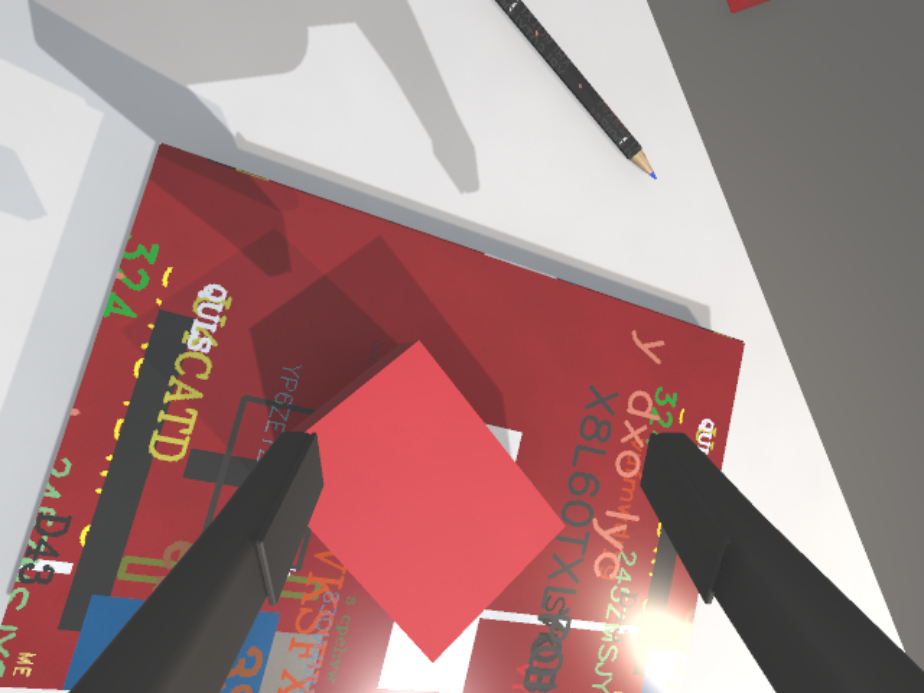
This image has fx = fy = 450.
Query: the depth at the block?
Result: 12.3 cm
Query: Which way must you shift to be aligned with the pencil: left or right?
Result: Right
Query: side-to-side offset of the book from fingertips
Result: Left: 6.4 cm
